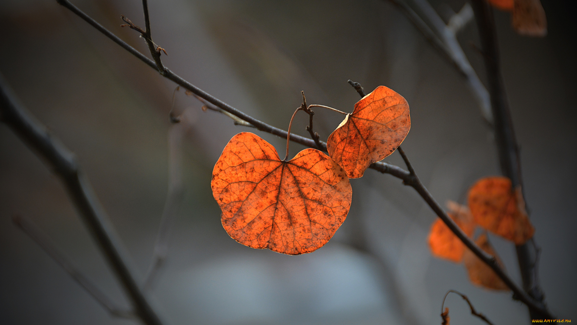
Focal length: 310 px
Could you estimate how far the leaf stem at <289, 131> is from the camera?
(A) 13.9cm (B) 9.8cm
A

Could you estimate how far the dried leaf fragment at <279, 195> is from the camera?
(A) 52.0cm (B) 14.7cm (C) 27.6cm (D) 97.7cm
B

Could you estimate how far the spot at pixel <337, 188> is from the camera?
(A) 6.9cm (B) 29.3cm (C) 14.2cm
C

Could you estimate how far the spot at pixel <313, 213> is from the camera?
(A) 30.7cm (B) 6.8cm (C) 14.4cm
C

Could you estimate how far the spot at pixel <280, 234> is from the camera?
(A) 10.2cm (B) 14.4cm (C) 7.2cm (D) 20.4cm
B

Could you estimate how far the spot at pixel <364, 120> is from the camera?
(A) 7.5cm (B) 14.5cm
B

